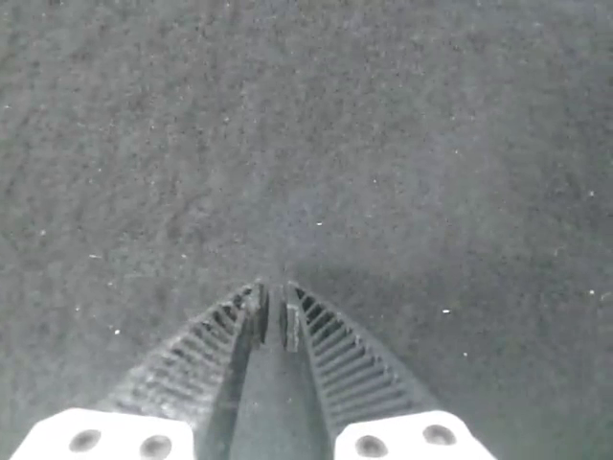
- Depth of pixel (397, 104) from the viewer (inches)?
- 5.7 inches.
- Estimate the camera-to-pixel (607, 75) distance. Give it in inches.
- 5.7 inches.
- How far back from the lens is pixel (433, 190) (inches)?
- 5.8 inches.
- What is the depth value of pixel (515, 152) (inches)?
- 5.7 inches.
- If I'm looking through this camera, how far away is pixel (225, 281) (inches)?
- 5.7 inches.
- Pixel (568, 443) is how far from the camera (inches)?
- 5.4 inches.
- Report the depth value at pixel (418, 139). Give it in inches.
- 5.8 inches.
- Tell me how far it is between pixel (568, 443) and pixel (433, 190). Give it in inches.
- 3.6 inches.
